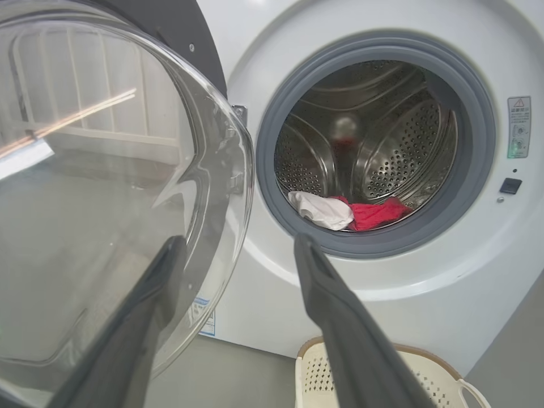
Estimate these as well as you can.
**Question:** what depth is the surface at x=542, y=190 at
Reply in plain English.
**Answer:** Approximately 42.2 cm.

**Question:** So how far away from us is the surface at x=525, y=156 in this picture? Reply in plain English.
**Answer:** Roughly 42.0 cm from the viewpoint.

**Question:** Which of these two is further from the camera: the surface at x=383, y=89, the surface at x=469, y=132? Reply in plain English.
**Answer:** That would be the surface at x=383, y=89.

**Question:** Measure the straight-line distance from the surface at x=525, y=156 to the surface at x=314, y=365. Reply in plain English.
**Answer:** Around 49.9 cm, point to point.

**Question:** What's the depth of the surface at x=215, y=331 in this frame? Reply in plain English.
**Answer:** 62.9 cm or so.

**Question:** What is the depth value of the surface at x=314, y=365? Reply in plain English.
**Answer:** The depth is 55.8 cm.

